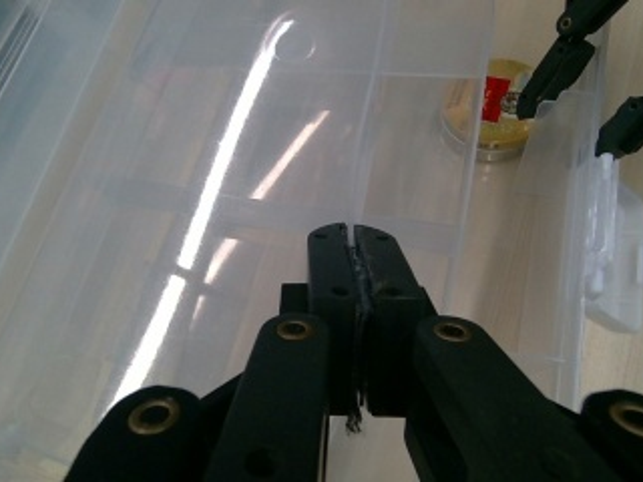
- Check whether the distance from the camera to the spot at pixel (475, 213) is below 600 millimetres.
- yes
- What is the depth value of the spot at pixel (91, 386)? In mm, please.
- approximately 295 millimetres
- dist the spot at pixel (7, 368) to the spot at pixel (63, 406)? In mm, please.
- approximately 60 millimetres
- For the log: distance between the spot at pixel (595, 127) and the spot at pixel (463, 137)? In mm, please.
- approximately 119 millimetres
- Find the distance between the spot at pixel (91, 386) and the spot at pixel (475, 213). In mm, please.
- approximately 288 millimetres
- From this vantage point, how far off is the spot at pixel (463, 137)? In mm, please.
- approximately 319 millimetres
- I need to know if the spot at pixel (595, 127) is closer than 290 millimetres to the camera.
- yes
